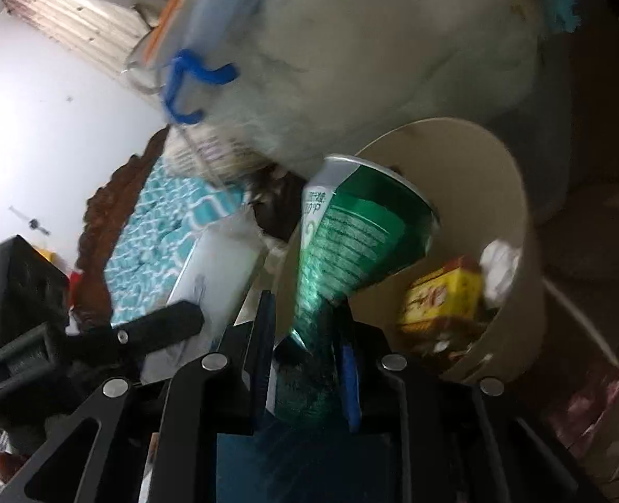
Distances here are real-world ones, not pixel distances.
- distance between point (165, 234) and point (48, 101): 1.866 metres
- more distant of point (372, 365) / point (83, 31): Point (83, 31)
- closest to lens, the crushed green can or point (98, 182): The crushed green can
